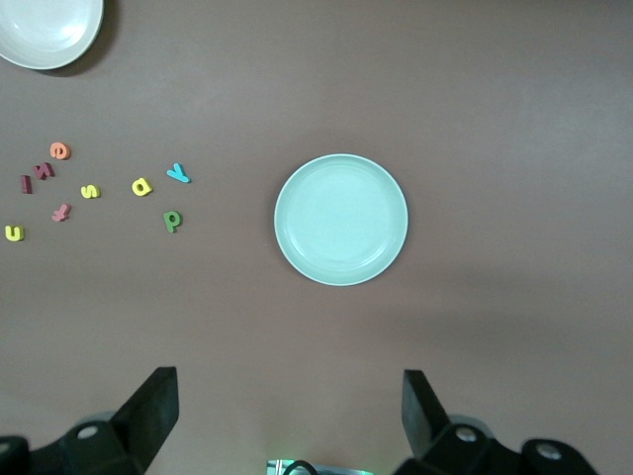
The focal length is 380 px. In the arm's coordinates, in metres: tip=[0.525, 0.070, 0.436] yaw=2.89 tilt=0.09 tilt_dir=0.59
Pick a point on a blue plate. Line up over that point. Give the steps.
Blue plate: pixel (341, 218)
Where the gripper would land: (325, 227)
Error right in the picture ~ 0.025 m
Error up in the picture ~ 0.014 m
Picture right, in the arm's axes = (cos(yaw), sin(yaw)) = (cos(2.89), sin(2.89)) = (-0.969, 0.249)
Picture up, in the arm's axes = (-sin(yaw), cos(yaw)) = (-0.249, -0.969)
Move = error right * picture right + error up * picture up = 0.025 * (-0.969, 0.249) + 0.014 * (-0.249, -0.969) = (-0.028, -0.007) m
Goal = tip + move = (0.525, 0.070) + (-0.028, -0.007) = (0.497, 0.063) m
Length of the move = sqrt((-0.028)**2 + (-0.007)**2) = 0.029 m
Already lined up (within 0.02 m)? 0.029 >= 0.02, so no
